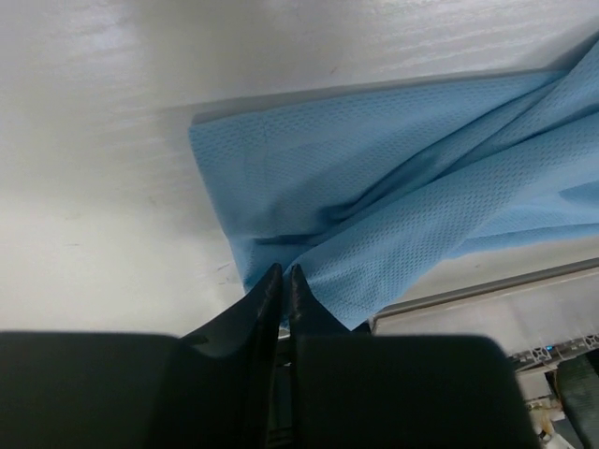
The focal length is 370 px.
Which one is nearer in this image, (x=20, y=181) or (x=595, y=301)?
(x=20, y=181)

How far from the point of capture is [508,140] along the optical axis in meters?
0.13

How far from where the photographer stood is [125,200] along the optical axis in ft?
0.44

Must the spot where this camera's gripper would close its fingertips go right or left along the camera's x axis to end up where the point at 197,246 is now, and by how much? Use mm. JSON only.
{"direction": "left", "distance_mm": 42}

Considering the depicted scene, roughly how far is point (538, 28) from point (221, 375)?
0.13 meters

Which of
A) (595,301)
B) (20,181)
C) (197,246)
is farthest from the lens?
(595,301)

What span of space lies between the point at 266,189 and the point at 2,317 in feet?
0.53

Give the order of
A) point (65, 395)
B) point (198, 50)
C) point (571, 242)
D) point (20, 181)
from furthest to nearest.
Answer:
point (571, 242), point (20, 181), point (198, 50), point (65, 395)

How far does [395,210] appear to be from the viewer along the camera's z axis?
0.470 feet

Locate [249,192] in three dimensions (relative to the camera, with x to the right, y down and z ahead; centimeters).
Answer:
(-1.9, -1.4, 14.0)

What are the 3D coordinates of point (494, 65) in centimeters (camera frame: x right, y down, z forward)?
(6.3, -5.2, 11.7)

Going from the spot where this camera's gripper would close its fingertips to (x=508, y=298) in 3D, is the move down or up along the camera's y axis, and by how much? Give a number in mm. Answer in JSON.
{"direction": "down", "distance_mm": 50}

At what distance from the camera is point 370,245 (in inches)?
5.78

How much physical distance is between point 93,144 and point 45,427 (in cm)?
10.1

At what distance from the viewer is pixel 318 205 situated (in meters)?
0.15

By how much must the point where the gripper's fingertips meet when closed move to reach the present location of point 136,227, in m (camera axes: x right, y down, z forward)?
(-0.061, -0.017, 0.000)

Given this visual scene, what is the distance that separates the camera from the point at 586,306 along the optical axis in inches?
18.30

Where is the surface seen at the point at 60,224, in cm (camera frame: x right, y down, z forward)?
(-9.1, -0.1, 13.9)

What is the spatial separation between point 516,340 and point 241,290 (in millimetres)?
558

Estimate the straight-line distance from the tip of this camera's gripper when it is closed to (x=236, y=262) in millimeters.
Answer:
41

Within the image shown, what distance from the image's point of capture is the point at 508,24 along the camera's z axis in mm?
105

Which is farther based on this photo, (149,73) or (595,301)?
(595,301)

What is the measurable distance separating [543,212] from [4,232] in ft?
0.81

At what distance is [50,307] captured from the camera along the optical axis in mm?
192

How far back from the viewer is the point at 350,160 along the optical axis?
0.14 metres

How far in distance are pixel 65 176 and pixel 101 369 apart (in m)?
0.11
